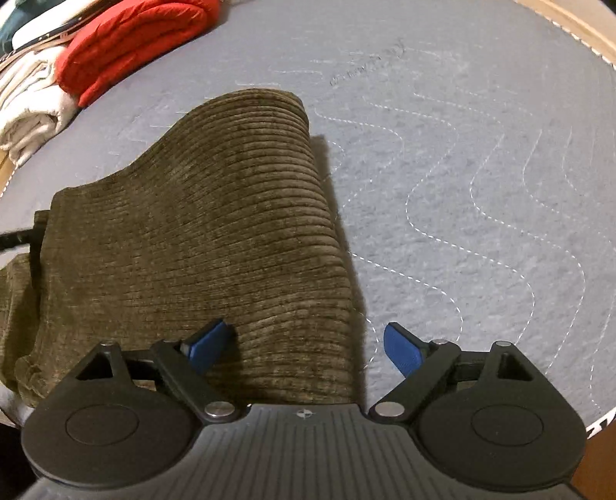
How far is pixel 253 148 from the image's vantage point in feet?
0.605

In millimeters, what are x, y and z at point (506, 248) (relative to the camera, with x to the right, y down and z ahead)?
(145, -10, 175)

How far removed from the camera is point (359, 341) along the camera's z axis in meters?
0.178

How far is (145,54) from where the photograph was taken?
0.611 meters

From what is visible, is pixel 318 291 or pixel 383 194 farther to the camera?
pixel 383 194

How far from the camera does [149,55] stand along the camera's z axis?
24.40 inches

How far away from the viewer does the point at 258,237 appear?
16.6cm

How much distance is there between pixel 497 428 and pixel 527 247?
0.596ft

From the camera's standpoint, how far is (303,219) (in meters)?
0.163

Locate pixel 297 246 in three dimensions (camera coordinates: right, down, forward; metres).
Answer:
(-0.005, -0.008, 0.153)

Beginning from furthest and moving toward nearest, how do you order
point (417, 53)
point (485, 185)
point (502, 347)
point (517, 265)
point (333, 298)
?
point (417, 53) → point (485, 185) → point (517, 265) → point (333, 298) → point (502, 347)

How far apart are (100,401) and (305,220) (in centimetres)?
13.4

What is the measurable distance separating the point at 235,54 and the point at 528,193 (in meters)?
0.537

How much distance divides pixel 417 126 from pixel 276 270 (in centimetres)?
20.5

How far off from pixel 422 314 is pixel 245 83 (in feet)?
1.271

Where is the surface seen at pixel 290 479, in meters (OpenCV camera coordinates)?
(-0.003, 0.037, 0.039)

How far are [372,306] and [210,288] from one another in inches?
4.04

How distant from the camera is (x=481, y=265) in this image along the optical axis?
17.6cm

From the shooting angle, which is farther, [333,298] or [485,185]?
[485,185]

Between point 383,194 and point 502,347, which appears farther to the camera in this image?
point 383,194

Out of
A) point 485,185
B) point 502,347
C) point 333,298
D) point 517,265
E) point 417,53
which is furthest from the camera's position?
point 417,53

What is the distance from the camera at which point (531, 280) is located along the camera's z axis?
6.29 inches

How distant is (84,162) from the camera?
438 mm
